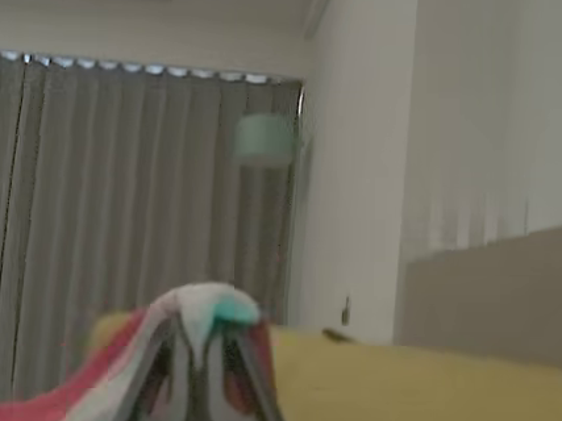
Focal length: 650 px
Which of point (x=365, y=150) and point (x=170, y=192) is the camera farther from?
point (x=170, y=192)
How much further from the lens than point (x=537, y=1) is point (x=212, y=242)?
approx. 1.83 m
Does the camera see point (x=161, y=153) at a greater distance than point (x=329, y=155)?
yes
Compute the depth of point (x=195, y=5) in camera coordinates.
approx. 3.58 m
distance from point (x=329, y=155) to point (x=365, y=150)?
approx. 0.60 m
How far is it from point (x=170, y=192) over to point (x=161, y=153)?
approx. 0.23 m
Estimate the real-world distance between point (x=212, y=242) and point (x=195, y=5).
approx. 1.27 m
